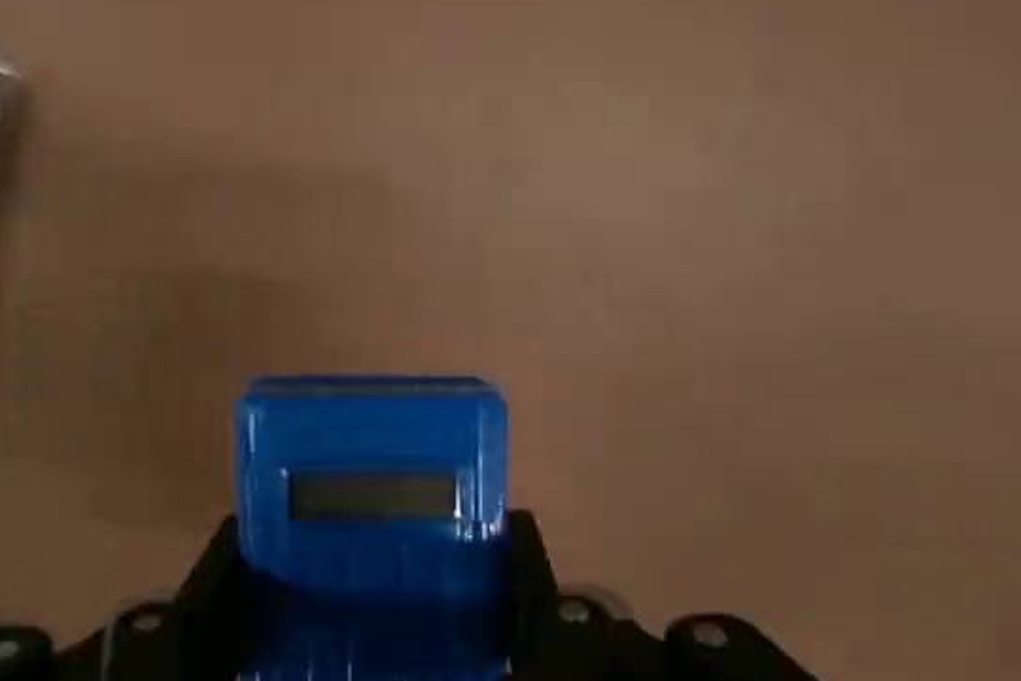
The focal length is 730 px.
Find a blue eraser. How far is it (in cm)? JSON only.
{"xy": [369, 479], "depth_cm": 12.8}
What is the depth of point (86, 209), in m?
0.300
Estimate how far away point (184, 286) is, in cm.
30.8
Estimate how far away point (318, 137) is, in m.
0.302
